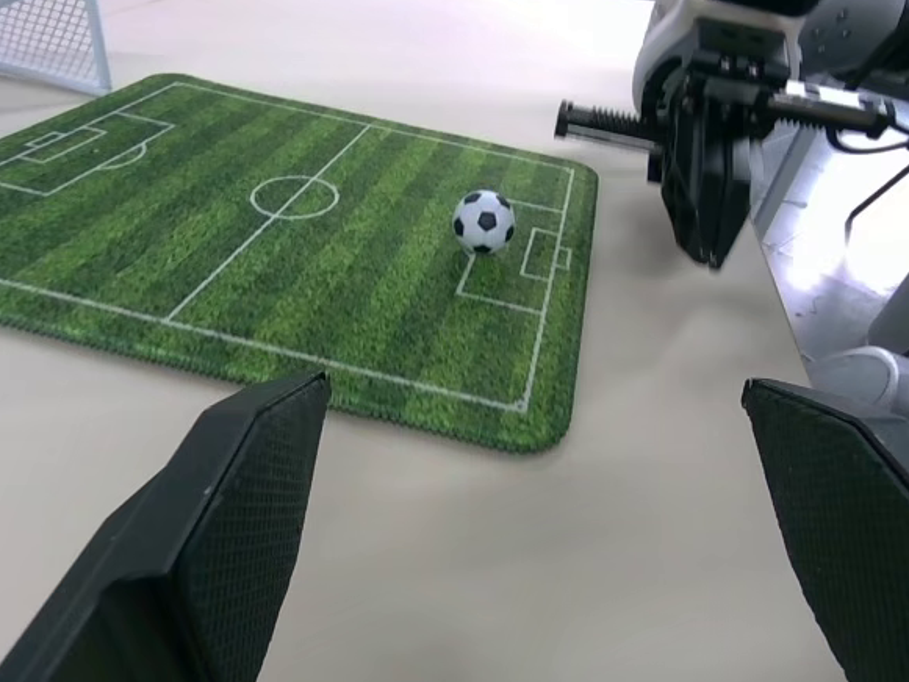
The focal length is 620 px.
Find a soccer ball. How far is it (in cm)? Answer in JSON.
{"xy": [484, 221], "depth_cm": 21.7}
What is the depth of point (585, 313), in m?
0.208
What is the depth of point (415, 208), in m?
0.247
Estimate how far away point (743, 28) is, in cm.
23.2
